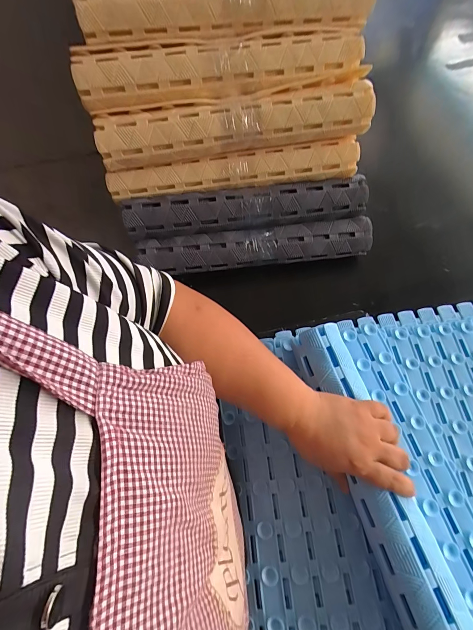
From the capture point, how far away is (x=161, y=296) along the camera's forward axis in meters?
0.326

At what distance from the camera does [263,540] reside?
392mm

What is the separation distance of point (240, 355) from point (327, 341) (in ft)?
0.461

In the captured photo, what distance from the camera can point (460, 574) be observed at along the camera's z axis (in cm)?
36.2

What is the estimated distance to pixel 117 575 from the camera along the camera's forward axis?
0.157 meters

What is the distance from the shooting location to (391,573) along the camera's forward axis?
327mm

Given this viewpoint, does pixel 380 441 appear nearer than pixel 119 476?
No

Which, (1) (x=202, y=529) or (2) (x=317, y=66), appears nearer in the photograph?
(1) (x=202, y=529)

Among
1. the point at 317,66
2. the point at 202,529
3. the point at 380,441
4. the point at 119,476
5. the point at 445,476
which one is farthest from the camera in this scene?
the point at 317,66

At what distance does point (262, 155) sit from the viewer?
50.2 cm

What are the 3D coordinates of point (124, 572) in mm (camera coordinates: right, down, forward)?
(-57, 131, 160)

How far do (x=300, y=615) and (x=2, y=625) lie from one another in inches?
14.54

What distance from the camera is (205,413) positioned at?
0.824 feet

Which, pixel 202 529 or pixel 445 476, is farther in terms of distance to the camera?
pixel 445 476

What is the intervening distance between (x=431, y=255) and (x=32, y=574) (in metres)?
0.692

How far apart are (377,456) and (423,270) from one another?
1.365 feet

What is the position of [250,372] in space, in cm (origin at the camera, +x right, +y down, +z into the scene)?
(1.5, 6.2, 34.2)

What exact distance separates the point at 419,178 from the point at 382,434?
535 millimetres

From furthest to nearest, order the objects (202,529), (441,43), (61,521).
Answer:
(441,43), (202,529), (61,521)

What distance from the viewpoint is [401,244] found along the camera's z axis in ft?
2.094

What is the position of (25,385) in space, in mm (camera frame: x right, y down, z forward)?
(-105, 35, 157)

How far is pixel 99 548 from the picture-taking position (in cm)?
15.4

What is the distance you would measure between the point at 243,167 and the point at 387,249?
0.353 m
